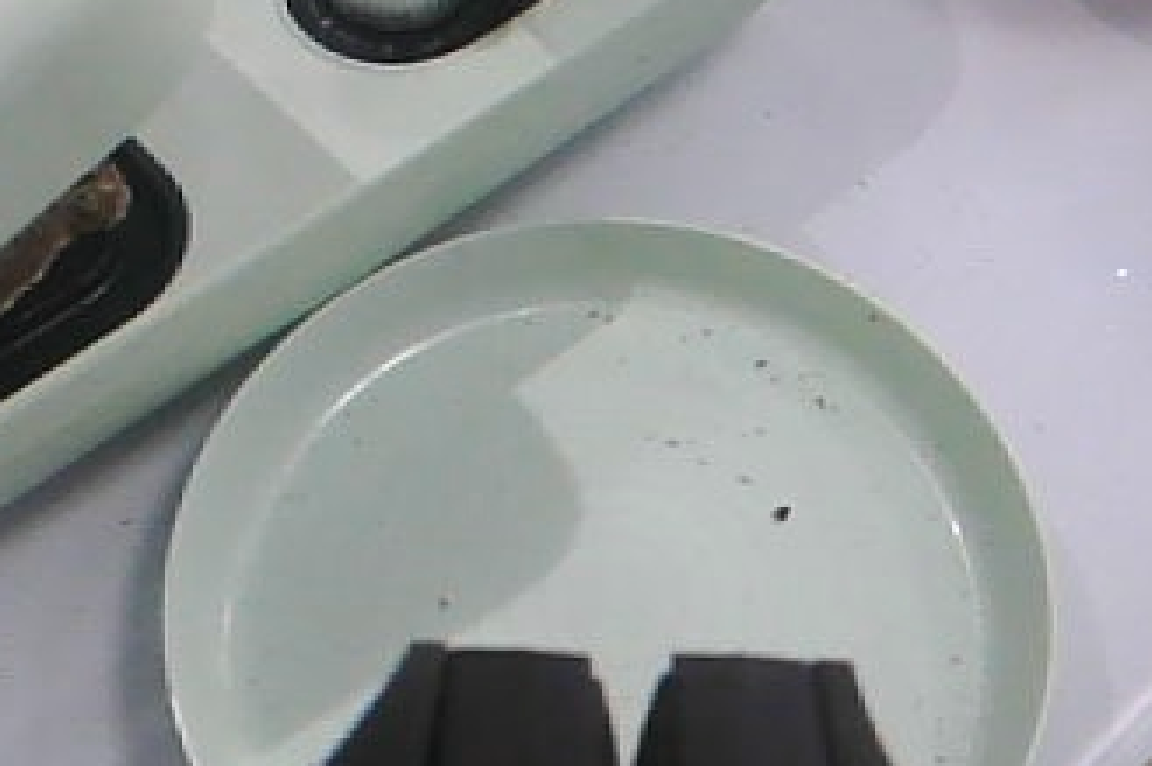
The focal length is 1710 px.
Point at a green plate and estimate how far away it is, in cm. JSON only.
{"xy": [625, 445], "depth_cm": 39.2}
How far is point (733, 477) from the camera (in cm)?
38.9
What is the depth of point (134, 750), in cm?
35.1
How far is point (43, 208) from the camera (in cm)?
29.9
